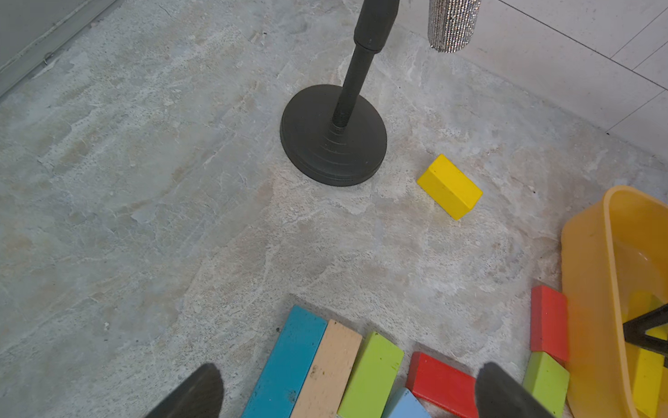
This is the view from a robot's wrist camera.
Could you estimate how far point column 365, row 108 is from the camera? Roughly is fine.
Roughly 0.32 metres
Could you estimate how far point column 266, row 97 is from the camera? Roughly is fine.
Roughly 0.31 metres
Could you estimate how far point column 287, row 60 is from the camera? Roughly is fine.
Roughly 0.34 metres
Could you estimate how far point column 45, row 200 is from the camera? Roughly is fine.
Roughly 0.23 metres
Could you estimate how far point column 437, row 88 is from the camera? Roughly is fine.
Roughly 0.38 metres
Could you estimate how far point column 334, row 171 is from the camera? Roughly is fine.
Roughly 0.28 metres
